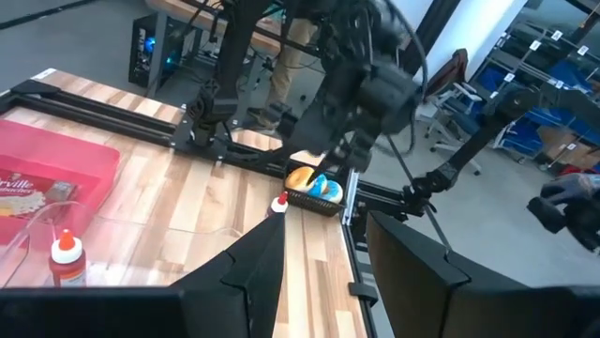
<question>Can you tell if the point at (x=575, y=153) is closer to the camera than the point at (x=402, y=183)? Yes or no?</question>
<answer>no</answer>
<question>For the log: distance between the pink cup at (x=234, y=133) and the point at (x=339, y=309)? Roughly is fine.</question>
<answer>no pink cup in this image</answer>
